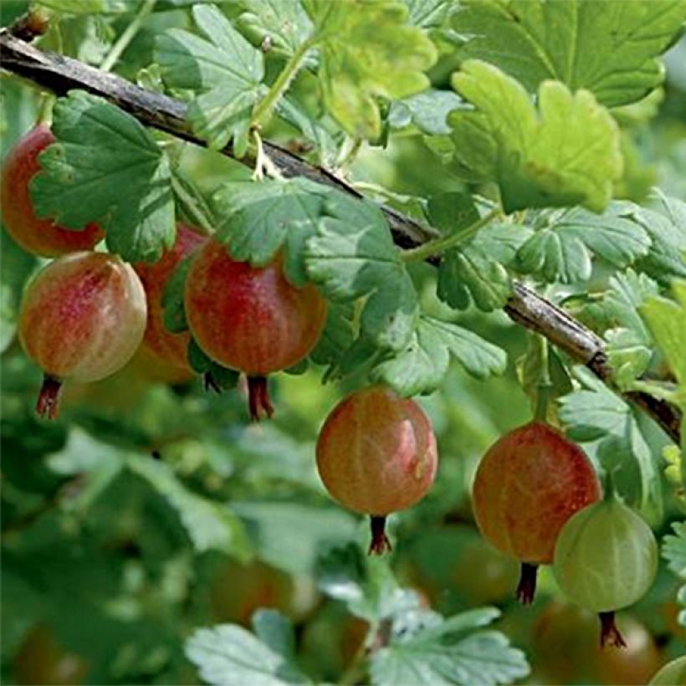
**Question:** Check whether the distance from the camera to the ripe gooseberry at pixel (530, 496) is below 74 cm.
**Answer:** Yes.

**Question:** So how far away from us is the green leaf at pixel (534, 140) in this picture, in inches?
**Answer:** 14.7 in.

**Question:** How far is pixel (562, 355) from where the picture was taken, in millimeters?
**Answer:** 425 mm.

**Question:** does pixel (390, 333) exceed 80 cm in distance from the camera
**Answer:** No.

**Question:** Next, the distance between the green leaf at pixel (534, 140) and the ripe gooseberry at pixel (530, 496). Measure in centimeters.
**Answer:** 6.5 cm.

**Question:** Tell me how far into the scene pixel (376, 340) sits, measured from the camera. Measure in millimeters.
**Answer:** 391 mm.

